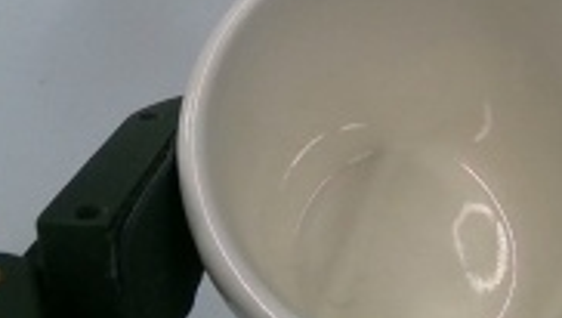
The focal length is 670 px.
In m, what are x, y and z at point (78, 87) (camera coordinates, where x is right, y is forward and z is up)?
(-0.047, 0.164, 0.017)

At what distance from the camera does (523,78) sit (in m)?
0.087

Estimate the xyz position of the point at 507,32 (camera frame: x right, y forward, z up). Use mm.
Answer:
(30, 85, 17)

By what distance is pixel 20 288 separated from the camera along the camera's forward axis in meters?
0.070

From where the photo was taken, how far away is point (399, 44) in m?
0.091

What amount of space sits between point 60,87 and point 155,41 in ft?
0.081

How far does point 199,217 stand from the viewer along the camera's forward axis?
0.064 metres

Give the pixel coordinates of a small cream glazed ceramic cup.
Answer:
[446,152]

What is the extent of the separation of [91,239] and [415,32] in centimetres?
5.0

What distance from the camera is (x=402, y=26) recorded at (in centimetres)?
9.7

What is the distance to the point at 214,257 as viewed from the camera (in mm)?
62

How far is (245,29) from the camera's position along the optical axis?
7.4 cm

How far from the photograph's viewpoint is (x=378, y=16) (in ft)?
0.324

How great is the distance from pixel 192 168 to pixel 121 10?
0.118m
